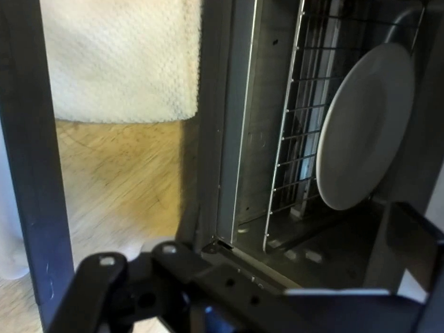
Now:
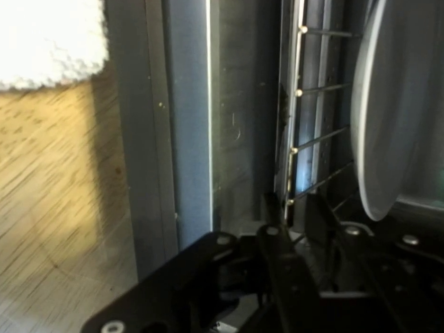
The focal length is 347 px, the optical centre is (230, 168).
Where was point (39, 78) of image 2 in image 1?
[168, 118]
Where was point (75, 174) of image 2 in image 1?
[173, 158]
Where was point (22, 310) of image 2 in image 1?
[142, 217]
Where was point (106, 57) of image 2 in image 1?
[197, 111]
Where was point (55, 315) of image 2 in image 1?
[154, 223]
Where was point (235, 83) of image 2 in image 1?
[264, 116]
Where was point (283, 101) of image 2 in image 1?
[296, 127]
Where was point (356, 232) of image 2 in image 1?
on the gripper
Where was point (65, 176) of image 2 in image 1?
[169, 158]
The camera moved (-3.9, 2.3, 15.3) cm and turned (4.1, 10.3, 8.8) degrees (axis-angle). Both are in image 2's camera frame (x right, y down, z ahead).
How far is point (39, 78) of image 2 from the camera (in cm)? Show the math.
Match in image 1: (168, 118)
Lens distortion: small
Without the rotation = (168, 118) rotated by (-4.1, -10.3, -8.8) degrees = (96, 157)
Shift in y = 157 - 78 = 79 px
Pixels from centre = 157 - 168 = -11 px
Depth = (focal length * move down - pixels from centre * move ahead) / shift = (347 * 2.3 - (-11) * 15.3) / 79 = (798.1 - (-168.3)) / 79 = 966.4 / 79 = 12.2 cm
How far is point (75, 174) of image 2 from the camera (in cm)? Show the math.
Match in image 1: (173, 158)
Lens distortion: small
Without the rotation = (173, 158) rotated by (-4.1, -10.3, -8.8) degrees = (107, 197)
Shift in x = 107 - 75 = 32 px
Pixels from centre = 107 - 230 = -123 px
Depth = (focal length * move right - pixels from centre * move ahead) / shift = (347 * (-3.9) - (-123) * 15.3) / 32 = (-1353.3 - (-1881.9)) / 32 = 528.6 / 32 = 16.5 cm
